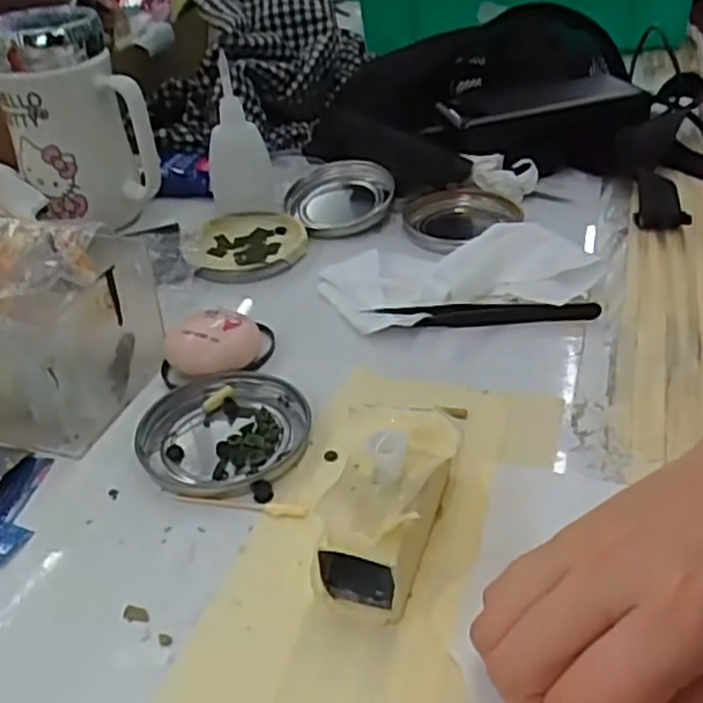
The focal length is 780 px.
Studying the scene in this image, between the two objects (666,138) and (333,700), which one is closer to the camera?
(333,700)

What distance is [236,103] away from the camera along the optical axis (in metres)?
0.514

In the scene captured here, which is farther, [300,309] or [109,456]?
[300,309]

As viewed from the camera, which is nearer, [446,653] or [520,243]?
[446,653]

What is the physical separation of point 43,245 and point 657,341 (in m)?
0.317

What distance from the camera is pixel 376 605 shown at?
0.285m

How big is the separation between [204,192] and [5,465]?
298mm

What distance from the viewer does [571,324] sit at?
425 millimetres

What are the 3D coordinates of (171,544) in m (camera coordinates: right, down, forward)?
(-0.074, 0.079, 0.320)

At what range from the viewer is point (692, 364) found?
1.260 feet

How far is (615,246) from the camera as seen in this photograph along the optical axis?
1.623 ft

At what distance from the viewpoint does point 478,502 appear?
0.323 m

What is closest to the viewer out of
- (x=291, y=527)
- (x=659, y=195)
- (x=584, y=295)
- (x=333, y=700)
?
(x=333, y=700)

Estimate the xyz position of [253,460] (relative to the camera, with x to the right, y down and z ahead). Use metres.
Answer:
(-0.044, 0.049, 0.351)

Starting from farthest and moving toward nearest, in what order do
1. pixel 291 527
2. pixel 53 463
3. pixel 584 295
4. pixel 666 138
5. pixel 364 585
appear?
pixel 666 138 → pixel 584 295 → pixel 53 463 → pixel 291 527 → pixel 364 585

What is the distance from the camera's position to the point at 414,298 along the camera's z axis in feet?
1.454

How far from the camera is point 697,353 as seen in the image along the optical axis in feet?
1.281

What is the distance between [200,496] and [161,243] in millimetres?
230

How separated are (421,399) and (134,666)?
0.581 ft

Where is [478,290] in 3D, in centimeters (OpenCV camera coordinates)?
(7.4, -3.5, 45.4)

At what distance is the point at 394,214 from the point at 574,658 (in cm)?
37.4

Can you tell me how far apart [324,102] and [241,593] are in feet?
1.696

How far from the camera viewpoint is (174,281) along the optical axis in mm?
482
